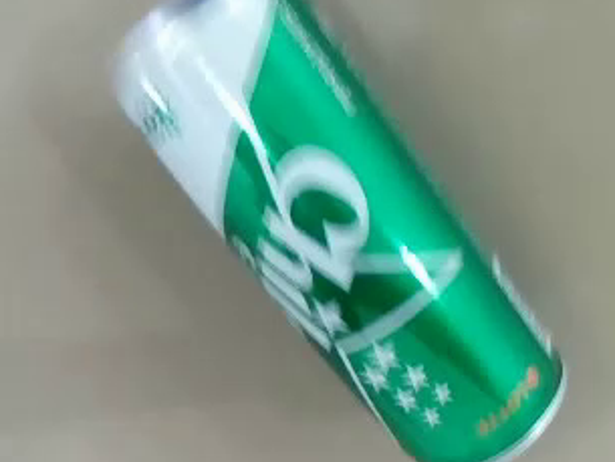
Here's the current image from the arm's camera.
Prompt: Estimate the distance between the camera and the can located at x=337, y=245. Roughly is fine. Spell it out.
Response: one hundred fifty-nine millimetres

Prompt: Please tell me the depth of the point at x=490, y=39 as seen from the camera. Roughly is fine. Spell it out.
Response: one hundred ninety-six millimetres

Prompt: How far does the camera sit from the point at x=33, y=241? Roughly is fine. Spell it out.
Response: two hundred eleven millimetres

